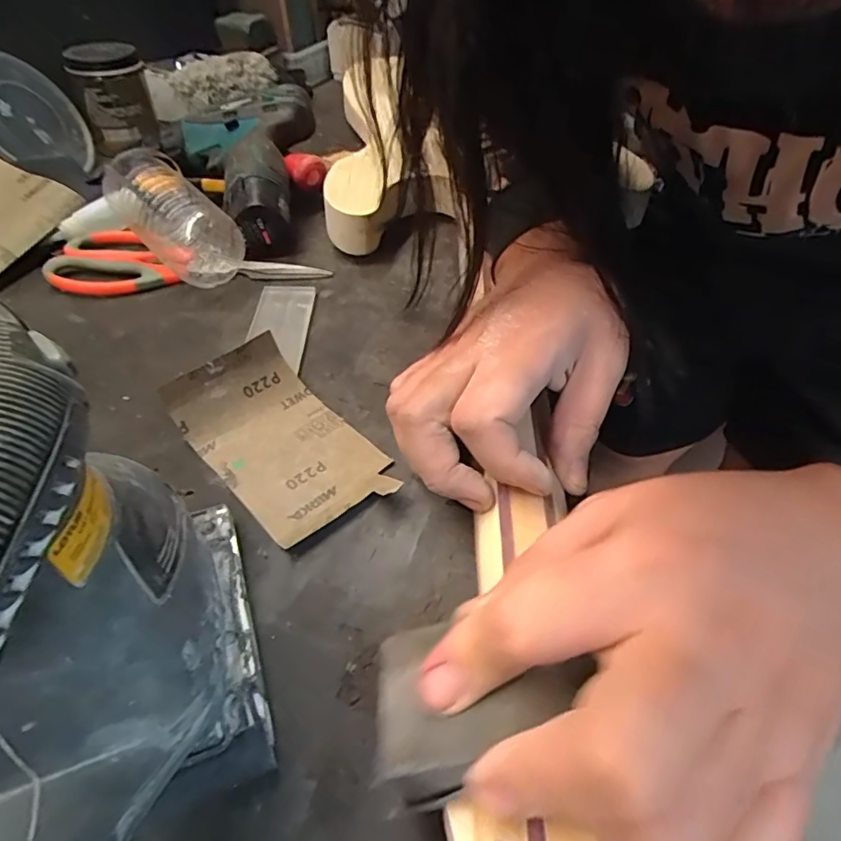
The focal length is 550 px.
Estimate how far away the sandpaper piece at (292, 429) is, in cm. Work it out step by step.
Edges: (209, 362), (345, 513)
Physical span ≈ 10.5 cm
Apparent span = √((345 - 209)² + (513 - 362)²) = 203 px
Depth = focal length · physical span / apparent span = 550 · 10.5 / 203 = 28.4 cm
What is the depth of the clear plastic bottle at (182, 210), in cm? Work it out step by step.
Edges: (112, 160), (235, 275)
Physical span ≈ 12.4 cm
Apparent span = √((235 - 112)² + (275 - 160)²) = 168 px
Depth = focal length · physical span / apparent span = 550 · 12.4 / 168 = 40.6 cm
